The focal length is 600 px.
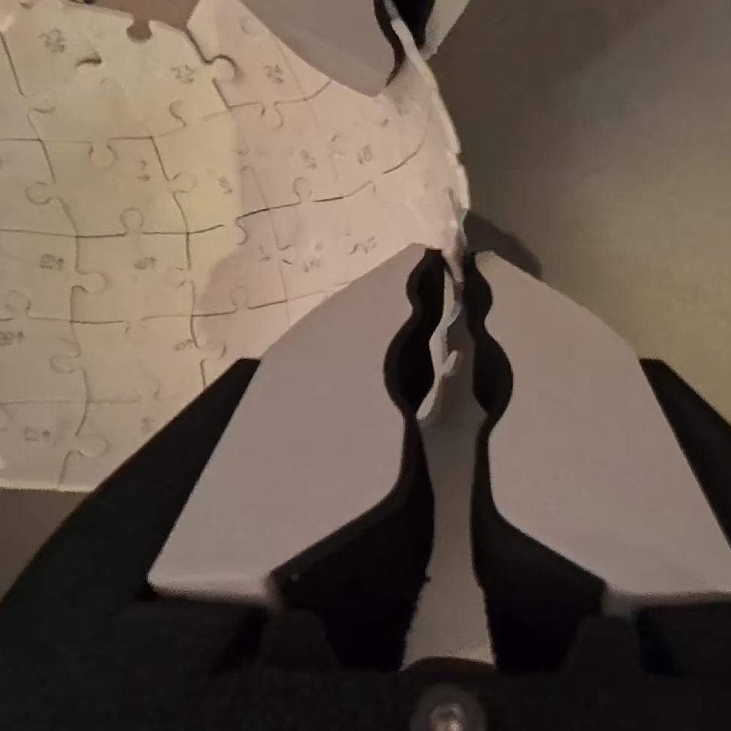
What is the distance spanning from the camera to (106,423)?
0.543ft

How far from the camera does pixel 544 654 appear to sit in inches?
7.56

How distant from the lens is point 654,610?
0.199 ft

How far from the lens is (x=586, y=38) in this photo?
0.490 feet

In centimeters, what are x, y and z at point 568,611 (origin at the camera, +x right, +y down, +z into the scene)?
(2.3, 2.7, 6.8)

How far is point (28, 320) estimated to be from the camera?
163 millimetres

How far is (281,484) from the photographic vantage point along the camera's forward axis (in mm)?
78

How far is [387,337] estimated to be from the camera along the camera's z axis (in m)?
0.10

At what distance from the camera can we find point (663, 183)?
0.503 feet

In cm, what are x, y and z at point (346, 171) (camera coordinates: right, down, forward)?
(-0.4, -5.4, 16.3)

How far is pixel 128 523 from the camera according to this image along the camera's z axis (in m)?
0.08

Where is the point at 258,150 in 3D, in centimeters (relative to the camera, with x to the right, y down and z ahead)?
(-2.9, -6.3, 17.4)
